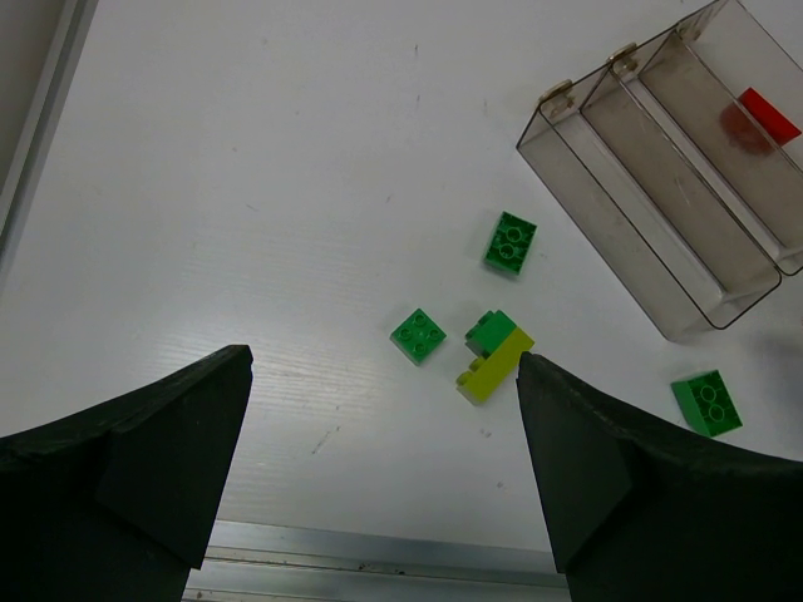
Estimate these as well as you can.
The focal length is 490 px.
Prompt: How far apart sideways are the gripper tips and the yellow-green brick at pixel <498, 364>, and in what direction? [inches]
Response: 3.1 in right, more or less.

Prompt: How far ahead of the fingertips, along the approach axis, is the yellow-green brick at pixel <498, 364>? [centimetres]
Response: Around 12.0 cm to go.

